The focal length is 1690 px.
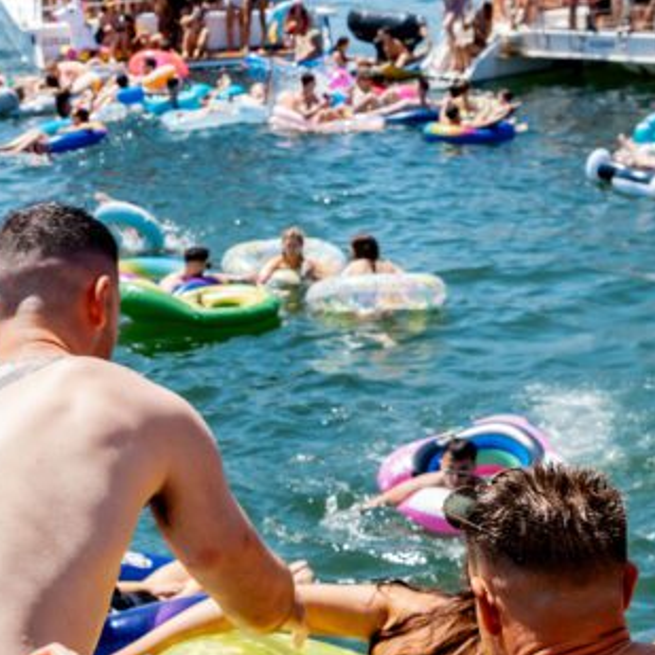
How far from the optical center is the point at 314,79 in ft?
79.6

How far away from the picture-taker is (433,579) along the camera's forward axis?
366 inches

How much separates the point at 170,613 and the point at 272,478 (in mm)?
4011

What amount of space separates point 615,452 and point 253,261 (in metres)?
5.38

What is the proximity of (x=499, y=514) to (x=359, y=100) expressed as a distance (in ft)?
68.7

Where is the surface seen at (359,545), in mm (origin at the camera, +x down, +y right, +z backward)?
(1230, 179, -9673)

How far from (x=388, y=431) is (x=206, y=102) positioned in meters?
12.8

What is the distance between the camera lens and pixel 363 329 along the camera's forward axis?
546 inches

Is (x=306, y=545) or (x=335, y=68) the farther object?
(x=335, y=68)

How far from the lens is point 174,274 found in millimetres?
14609

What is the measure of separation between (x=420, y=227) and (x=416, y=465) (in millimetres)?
7952

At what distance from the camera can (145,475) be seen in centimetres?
373

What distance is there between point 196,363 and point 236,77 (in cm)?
1301

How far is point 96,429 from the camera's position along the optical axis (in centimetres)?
367

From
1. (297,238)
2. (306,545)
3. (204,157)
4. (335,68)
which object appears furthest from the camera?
(335,68)

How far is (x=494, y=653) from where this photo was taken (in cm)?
314

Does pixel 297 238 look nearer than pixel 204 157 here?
Yes

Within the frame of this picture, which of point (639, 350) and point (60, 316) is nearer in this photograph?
point (60, 316)

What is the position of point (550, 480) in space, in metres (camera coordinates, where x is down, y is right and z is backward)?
(0.27, 0.39, -3.02)

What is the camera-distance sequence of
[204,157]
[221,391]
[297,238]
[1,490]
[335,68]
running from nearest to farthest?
[1,490] → [221,391] → [297,238] → [204,157] → [335,68]

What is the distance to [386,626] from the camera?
14.4 ft

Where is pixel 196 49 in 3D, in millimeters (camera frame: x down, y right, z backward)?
(-4332, -2052, -26158)

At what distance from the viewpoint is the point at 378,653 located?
432 centimetres
